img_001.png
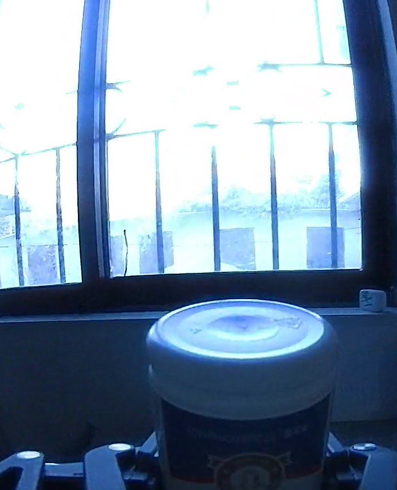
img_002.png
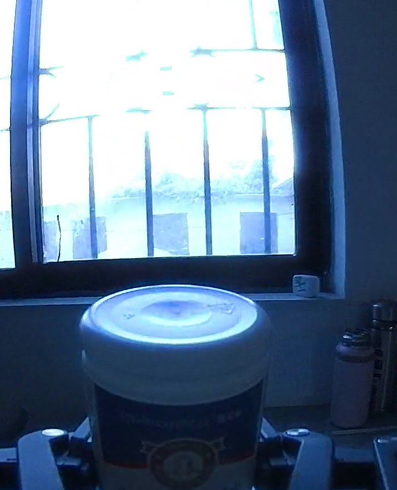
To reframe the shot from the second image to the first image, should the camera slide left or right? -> Left.
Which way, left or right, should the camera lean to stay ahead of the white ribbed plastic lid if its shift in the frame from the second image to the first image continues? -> Right.
